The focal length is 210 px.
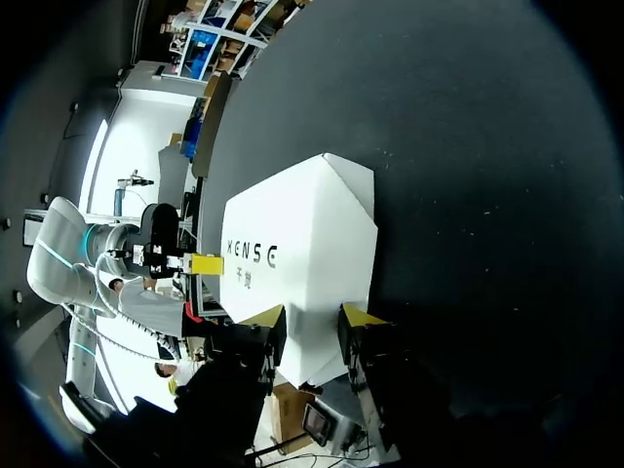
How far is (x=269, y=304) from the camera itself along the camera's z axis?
0.450 ft

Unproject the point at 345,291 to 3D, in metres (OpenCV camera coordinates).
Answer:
(0.018, 0.032, 0.114)

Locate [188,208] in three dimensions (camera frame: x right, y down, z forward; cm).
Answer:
(-85.2, -18.0, 119.9)

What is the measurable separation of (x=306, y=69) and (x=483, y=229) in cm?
26.3

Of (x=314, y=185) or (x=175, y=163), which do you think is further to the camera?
(x=175, y=163)

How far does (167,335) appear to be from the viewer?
7.245 ft

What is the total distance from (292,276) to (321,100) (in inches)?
6.60

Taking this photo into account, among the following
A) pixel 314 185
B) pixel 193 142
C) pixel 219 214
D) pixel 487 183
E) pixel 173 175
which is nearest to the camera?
pixel 487 183

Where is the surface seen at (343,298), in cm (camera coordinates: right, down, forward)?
(1.7, 3.7, 11.4)

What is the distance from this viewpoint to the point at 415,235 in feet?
0.328

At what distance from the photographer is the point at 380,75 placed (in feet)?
0.386

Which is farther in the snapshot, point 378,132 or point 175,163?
point 175,163

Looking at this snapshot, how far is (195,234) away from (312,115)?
1.284 metres

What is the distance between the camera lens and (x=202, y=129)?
149.5cm

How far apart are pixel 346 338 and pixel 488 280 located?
0.073 metres

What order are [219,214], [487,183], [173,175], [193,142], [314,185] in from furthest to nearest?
[173,175] → [193,142] → [219,214] → [314,185] → [487,183]

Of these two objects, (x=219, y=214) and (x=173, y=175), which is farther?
(x=173, y=175)

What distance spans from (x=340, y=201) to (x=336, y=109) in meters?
0.102

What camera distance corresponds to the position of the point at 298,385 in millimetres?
108

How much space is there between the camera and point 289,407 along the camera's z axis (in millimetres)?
837

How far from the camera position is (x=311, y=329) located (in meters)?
0.109

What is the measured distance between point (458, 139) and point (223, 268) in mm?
275

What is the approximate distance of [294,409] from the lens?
856mm
